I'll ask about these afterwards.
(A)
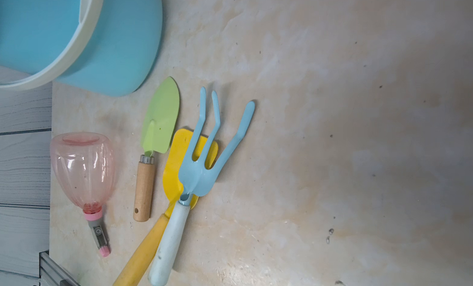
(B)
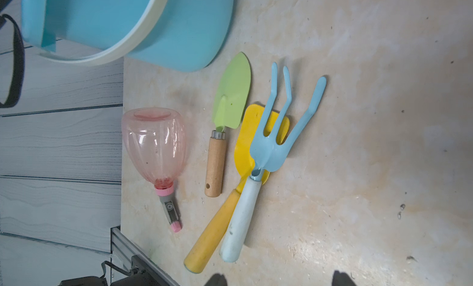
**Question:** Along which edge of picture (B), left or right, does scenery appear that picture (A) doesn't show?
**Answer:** Left

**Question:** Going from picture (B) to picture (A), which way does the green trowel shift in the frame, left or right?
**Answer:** Left

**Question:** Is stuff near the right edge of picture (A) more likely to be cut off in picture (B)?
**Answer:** Yes

